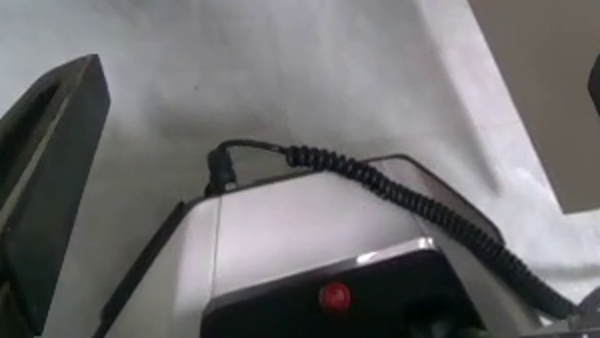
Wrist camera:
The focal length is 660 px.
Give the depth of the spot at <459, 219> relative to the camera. 26.7 in.
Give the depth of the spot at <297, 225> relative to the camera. 24.4 in.
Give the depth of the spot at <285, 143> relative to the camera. 35.0 in.
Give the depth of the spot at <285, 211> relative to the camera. 24.3 in.
